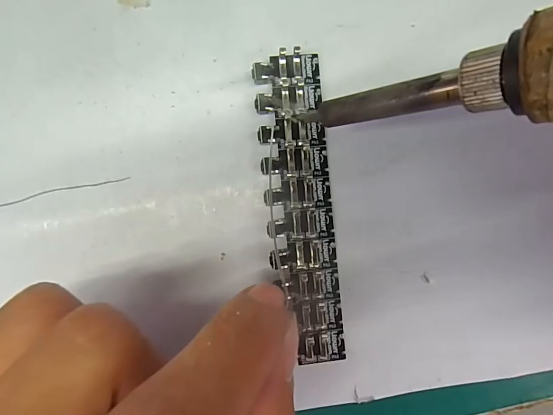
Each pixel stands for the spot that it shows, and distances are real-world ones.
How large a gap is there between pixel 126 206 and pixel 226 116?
0.163ft

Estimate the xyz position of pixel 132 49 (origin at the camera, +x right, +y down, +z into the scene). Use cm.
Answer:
(-5.2, -5.8, 13.7)

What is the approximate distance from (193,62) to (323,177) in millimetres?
63

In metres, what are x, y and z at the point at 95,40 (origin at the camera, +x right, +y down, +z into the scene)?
(-0.065, -0.061, 0.137)

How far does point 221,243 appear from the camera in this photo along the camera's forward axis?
0.448 feet

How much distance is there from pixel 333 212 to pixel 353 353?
5.2cm

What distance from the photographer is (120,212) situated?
0.456 ft

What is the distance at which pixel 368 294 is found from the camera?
0.430 ft

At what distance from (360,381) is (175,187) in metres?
0.099

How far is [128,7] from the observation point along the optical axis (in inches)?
5.38

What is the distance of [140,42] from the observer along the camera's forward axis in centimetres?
13.7

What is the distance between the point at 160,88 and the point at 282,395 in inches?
4.35

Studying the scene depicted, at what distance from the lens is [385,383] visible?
0.430 feet

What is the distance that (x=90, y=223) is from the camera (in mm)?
139

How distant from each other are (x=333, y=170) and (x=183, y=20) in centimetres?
7.8

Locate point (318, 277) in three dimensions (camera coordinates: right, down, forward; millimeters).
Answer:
(15, 25, 130)

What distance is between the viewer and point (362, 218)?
13.1 centimetres

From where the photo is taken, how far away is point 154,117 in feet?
0.448
